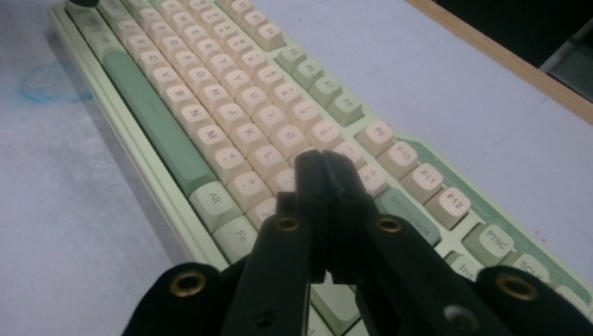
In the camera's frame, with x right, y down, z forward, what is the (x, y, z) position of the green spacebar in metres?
(-0.058, -0.003, 0.157)

